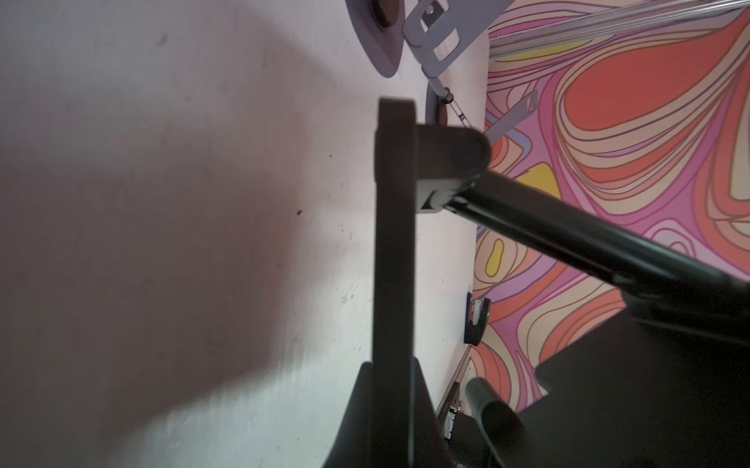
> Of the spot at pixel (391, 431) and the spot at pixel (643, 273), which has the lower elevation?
spot at pixel (391, 431)
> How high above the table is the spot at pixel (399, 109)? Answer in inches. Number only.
2.4
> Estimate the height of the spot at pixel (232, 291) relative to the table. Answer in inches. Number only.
0.0
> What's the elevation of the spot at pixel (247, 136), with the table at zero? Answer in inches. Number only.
0.0
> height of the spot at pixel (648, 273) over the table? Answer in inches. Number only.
4.9
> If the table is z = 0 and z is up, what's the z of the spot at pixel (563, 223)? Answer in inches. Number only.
3.9
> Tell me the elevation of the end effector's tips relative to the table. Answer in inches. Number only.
1.8
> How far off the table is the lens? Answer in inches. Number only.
3.5
